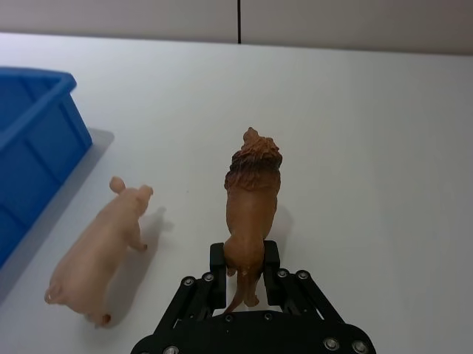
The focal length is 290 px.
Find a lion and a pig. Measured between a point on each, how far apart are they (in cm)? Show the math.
Lion: at (251, 200), depth: about 16.2 cm
Pig: at (100, 248), depth: about 16.3 cm
Offset across the image: about 8.9 cm
Depth offset = 16.3 - 16.2 = 0.1 cm
Distance = sqrt(offset across the image^2 + depth offset^2) = sqrt(8.9^2 + 0.1^2) = 8.9 cm
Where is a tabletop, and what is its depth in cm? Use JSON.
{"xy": [369, 147], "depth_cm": 29.2}
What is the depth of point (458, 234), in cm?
22.3
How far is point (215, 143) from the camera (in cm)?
29.7
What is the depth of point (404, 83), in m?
0.362
